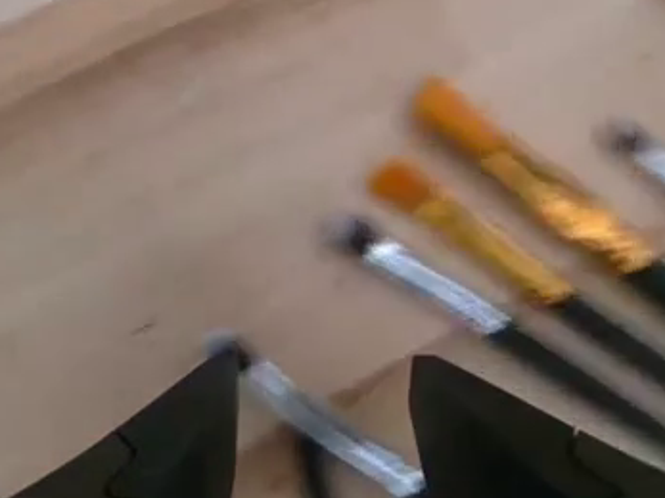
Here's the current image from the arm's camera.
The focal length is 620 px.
sensor-to-silver-ferruled brush at (328, 431) distance (centimetres) = 13
wrist frame vert delta from the gripper's centerline to the silver-ferruled brush at (328, 431) (centimetres; count up as positive) = -2
